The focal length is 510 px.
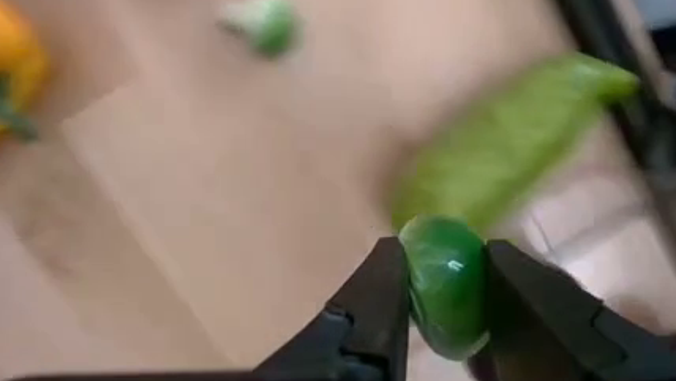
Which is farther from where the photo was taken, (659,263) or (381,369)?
(659,263)

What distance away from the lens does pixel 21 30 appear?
0.22m

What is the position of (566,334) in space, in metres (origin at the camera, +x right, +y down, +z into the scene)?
(0.030, 0.019, 0.065)

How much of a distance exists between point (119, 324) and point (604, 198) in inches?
10.42

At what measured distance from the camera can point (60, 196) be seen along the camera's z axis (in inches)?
10.37

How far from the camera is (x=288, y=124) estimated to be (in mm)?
261

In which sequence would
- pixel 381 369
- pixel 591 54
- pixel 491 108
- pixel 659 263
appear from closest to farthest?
pixel 381 369
pixel 491 108
pixel 591 54
pixel 659 263

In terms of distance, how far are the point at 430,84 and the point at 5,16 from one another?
0.18 metres

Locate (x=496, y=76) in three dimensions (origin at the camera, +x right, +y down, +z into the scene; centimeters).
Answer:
(8.3, -5.9, 26.1)

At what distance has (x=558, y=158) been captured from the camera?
22.4cm

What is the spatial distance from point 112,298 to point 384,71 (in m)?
0.18

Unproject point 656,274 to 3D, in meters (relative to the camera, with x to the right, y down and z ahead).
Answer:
(0.182, 0.048, 0.277)

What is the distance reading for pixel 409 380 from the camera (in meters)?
0.28

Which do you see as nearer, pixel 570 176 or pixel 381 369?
pixel 381 369

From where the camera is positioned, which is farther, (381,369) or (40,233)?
(40,233)

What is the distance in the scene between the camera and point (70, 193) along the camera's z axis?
263mm

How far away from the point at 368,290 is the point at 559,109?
6.88 inches

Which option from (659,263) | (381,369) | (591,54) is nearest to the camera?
(381,369)

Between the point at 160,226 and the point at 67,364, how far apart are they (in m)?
0.09

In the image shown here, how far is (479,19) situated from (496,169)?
8.6 centimetres

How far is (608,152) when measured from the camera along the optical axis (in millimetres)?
267

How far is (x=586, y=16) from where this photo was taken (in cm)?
24.5

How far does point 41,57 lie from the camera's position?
23.8cm
